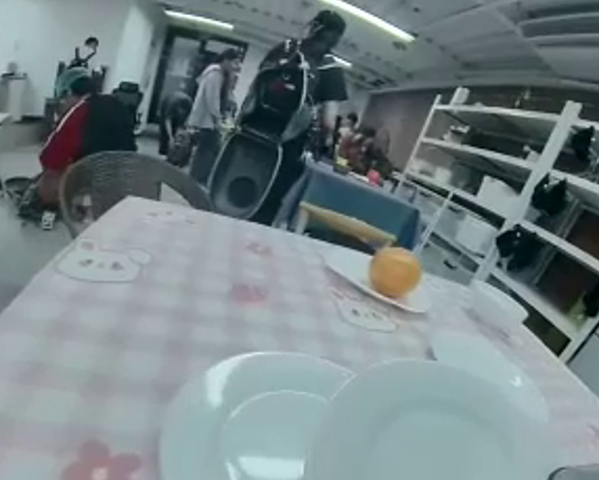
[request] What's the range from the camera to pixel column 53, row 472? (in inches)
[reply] 3.8 inches
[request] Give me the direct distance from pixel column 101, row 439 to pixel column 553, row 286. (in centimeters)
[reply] 305.8 centimeters
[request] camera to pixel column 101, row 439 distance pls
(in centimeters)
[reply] 12.0 centimeters
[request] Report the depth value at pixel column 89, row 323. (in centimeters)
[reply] 19.5 centimeters
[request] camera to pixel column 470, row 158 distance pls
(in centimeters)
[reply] 320.7 centimeters
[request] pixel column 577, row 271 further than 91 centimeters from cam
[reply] Yep
